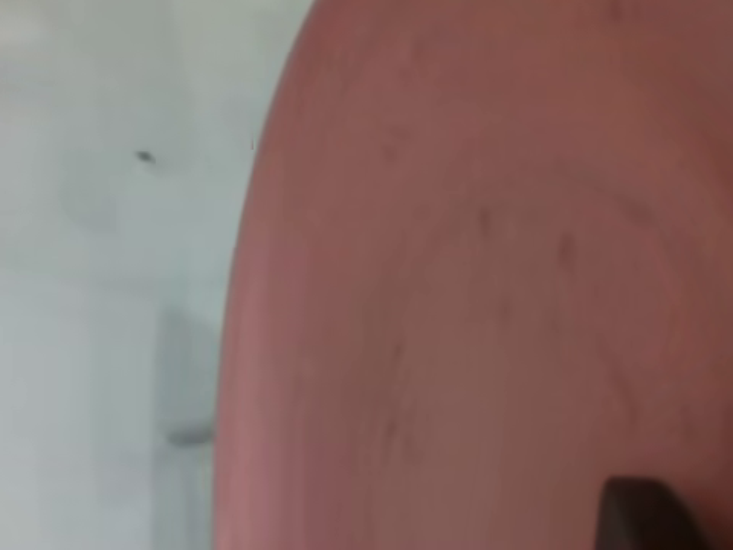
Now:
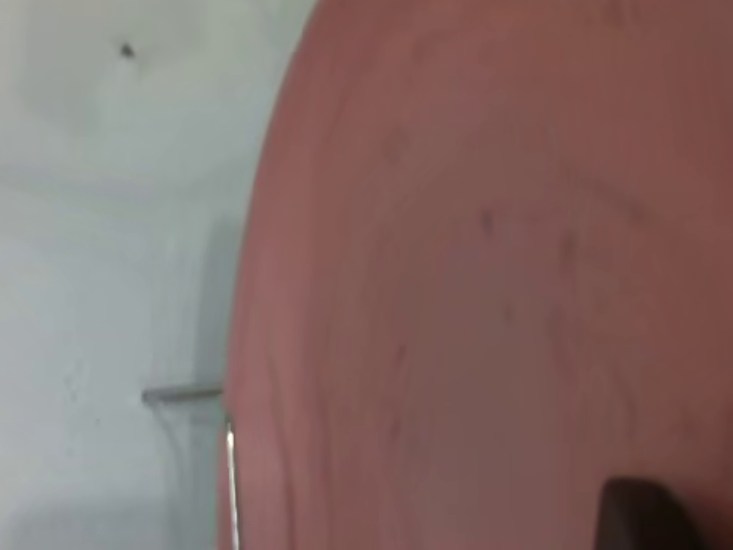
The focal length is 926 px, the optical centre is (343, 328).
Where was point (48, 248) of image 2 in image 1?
[84, 322]
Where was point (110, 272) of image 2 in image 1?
[136, 341]
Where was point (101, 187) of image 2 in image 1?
[127, 270]
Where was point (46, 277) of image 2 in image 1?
[83, 346]
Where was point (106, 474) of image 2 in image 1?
[137, 511]
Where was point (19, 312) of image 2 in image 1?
[62, 376]
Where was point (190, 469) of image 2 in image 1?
[206, 505]
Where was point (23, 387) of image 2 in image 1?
[67, 439]
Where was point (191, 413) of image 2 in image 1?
[206, 457]
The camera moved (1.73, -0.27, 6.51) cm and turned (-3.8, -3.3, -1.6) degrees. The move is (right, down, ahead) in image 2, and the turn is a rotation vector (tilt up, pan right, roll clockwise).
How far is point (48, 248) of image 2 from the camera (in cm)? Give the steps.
In image 1: (84, 322)
Lens distortion: small
Corrected for the turn = (84, 322) rotated by (3.8, 3.3, 1.6) degrees = (141, 255)
Parallax in x = 141 - 48 = 93 px
Pixels from centre = 141 - 343 = -202 px
Depth = (focal length * move right - pixels from centre * move ahead) / parallax = (926 * 1.73 - (-202) * 6.51) / 93 = (1601.98 - (-1315.02)) / 93 = 2917 / 93 = 31.4 cm
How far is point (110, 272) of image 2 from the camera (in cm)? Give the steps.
In image 1: (136, 341)
Lens distortion: small
Corrected for the turn = (136, 341) rotated by (3.8, 3.3, 1.6) degrees = (192, 275)
Parallax in x = 192 - 110 = 82 px
Pixels from centre = 192 - 343 = -151 px
Depth = (focal length * move right - pixels from centre * move ahead) / parallax = (926 * 1.73 - (-151) * 6.51) / 82 = (1601.98 - (-983.01)) / 82 = 2584.99 / 82 = 31.5 cm
